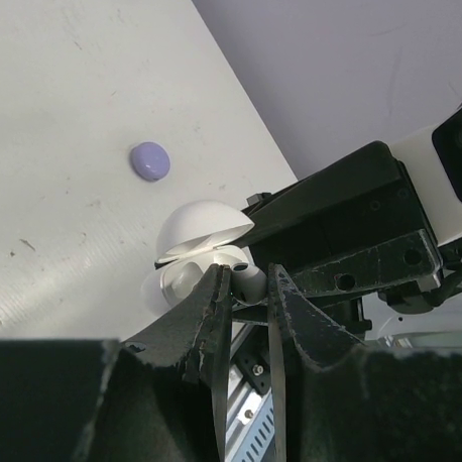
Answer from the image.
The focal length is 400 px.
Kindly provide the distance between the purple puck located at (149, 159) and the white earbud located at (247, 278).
I'd say 374 mm.

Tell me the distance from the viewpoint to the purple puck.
Estimated at 483 mm.

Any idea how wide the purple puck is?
Approximately 46 mm.

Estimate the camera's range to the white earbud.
Somewhere near 143 mm.

